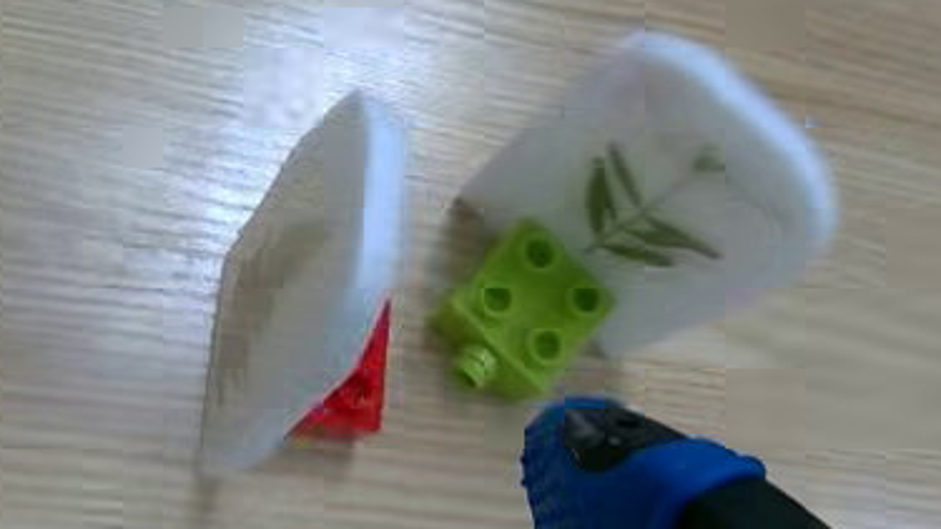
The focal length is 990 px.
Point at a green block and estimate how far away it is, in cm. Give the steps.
Position in the image: (520, 319)
Edge pixels: (464, 382), (573, 261)
Size in pixels = √((573 - 464)² + (382 - 261)²) = 163 px
Physical size ≈ 4.1 cm
Depth = focal length × physical size / size in pixels = 990 × 4.1 / 163 = 24.9 cm
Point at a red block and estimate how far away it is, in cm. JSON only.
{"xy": [355, 409], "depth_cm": 23.3}
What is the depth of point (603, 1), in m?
0.294
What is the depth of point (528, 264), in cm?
24.5
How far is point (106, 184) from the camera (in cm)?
24.6
